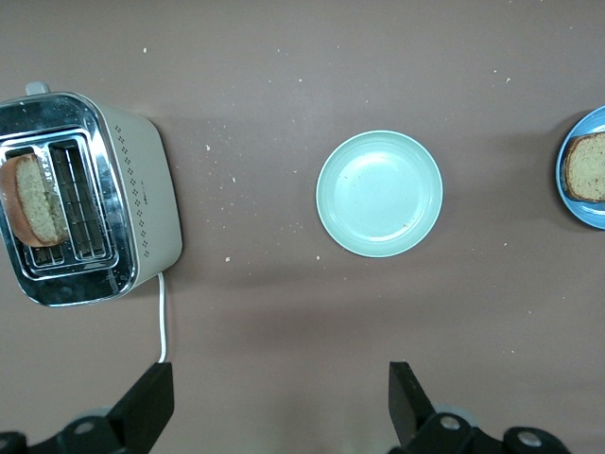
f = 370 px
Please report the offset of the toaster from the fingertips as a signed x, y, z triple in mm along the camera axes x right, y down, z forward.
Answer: (-223, -150, 249)
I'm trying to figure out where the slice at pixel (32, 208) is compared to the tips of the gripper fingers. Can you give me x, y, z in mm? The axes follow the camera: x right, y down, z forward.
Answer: (-284, -87, 227)
